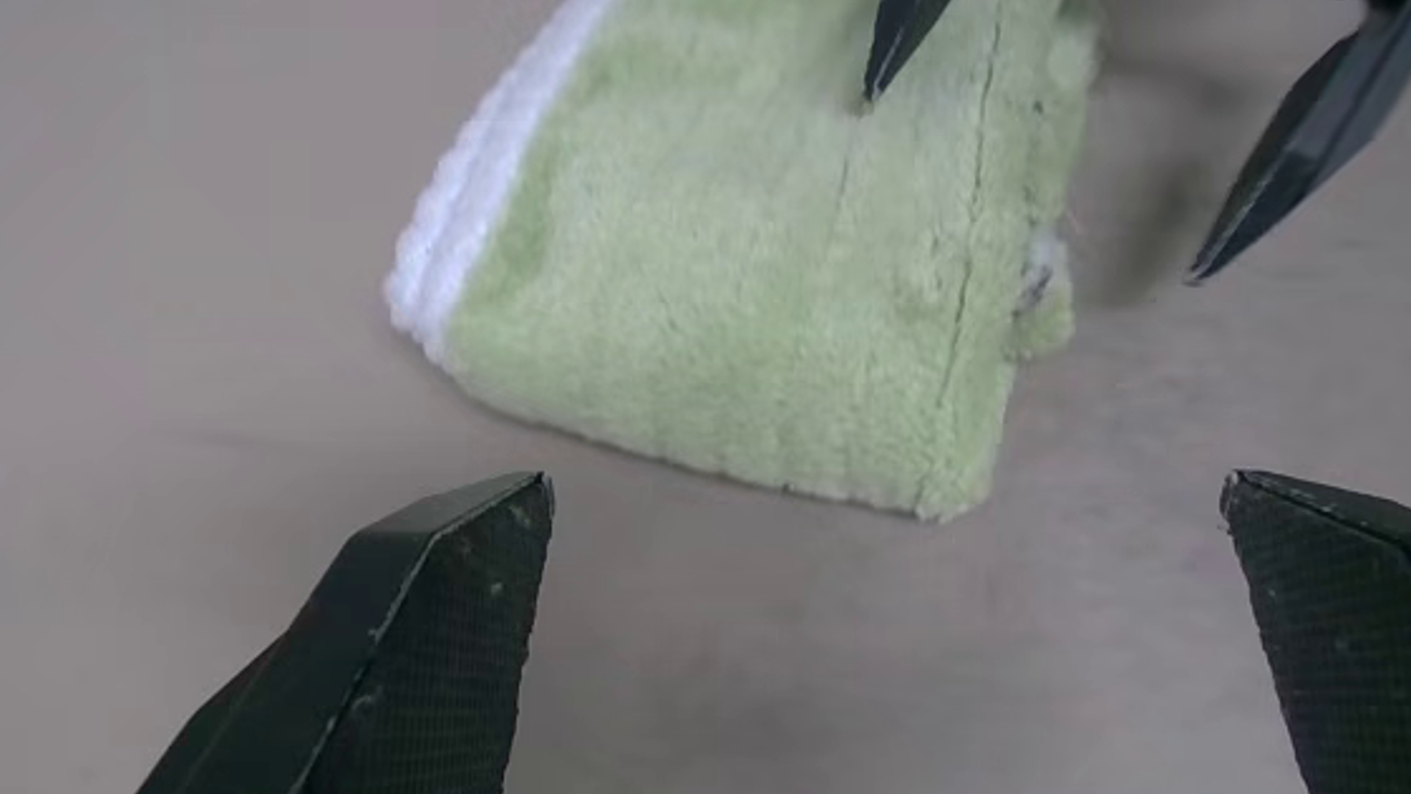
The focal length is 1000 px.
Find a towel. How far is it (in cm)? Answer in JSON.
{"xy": [679, 258], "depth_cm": 18.4}
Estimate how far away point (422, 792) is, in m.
0.069
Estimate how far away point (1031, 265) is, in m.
0.190
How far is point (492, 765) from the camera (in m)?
0.085
